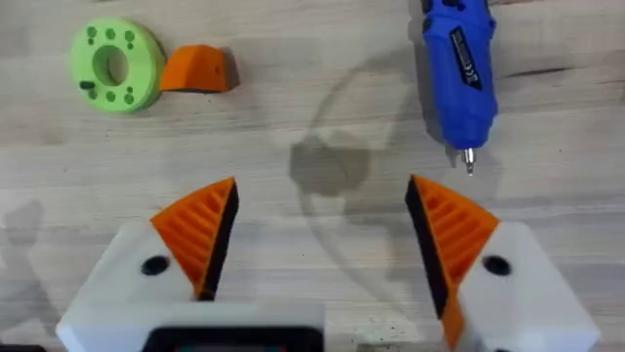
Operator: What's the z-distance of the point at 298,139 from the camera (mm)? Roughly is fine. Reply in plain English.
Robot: The camera's distance to the point at 298,139 comes out to 347 mm.
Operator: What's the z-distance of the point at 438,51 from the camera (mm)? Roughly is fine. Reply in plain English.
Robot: The camera's distance to the point at 438,51 comes out to 281 mm.
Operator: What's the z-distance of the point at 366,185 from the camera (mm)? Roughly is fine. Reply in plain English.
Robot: The camera's distance to the point at 366,185 comes out to 346 mm.
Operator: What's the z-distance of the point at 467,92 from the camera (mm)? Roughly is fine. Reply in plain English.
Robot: The camera's distance to the point at 467,92 comes out to 277 mm.
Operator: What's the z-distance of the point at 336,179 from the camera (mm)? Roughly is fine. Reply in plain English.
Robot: The camera's distance to the point at 336,179 comes out to 349 mm.
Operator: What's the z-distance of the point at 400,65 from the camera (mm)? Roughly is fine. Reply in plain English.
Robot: The camera's distance to the point at 400,65 comes out to 321 mm.
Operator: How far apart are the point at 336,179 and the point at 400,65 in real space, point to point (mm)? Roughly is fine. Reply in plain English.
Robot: The vector from the point at 336,179 to the point at 400,65 has a length of 121 mm.
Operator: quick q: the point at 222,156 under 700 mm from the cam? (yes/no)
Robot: yes
